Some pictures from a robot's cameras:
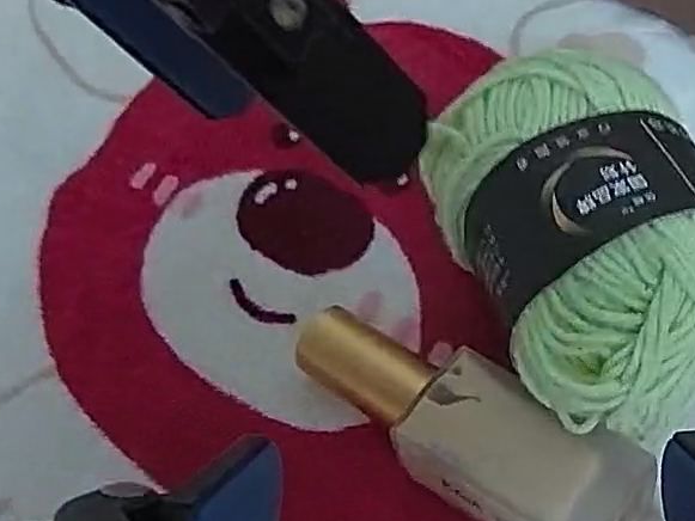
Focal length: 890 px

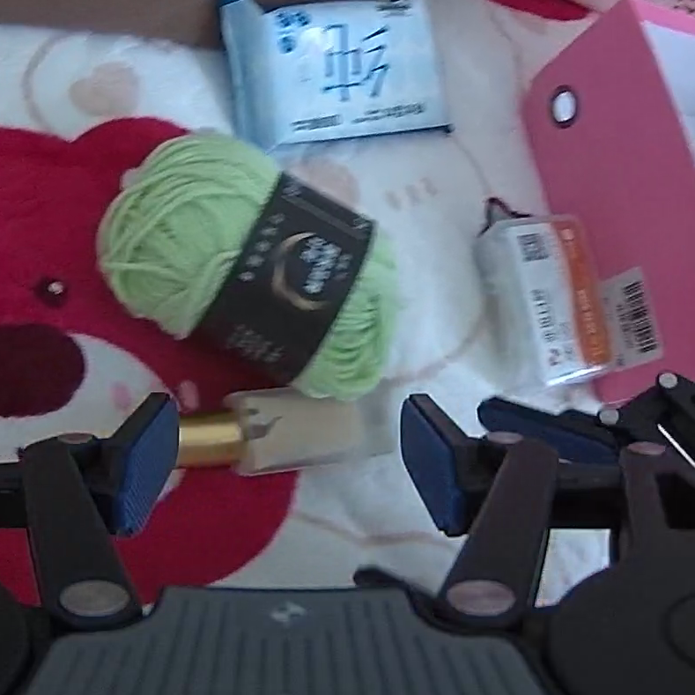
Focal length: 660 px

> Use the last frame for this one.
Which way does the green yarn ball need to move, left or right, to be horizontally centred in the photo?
right
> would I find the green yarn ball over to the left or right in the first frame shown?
right
